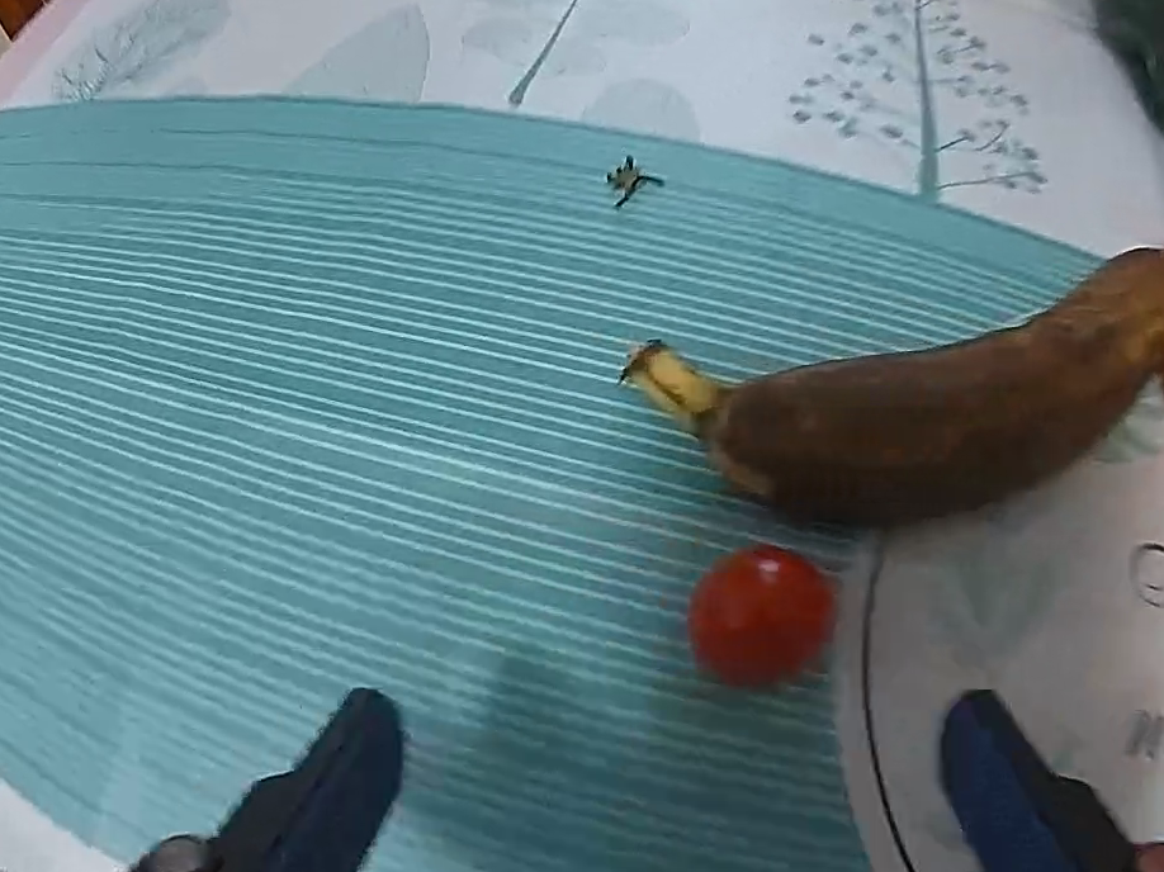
Q: If the brown banana and the small red tomato at [760, 615] were packed in a box in reverse order from how the photo shows them, which side would the brown banana be on, right or left?
A: left
Q: In a mirror-image copy of this photo, is the brown banana to the left or right of the small red tomato at [760, 615]?
A: left
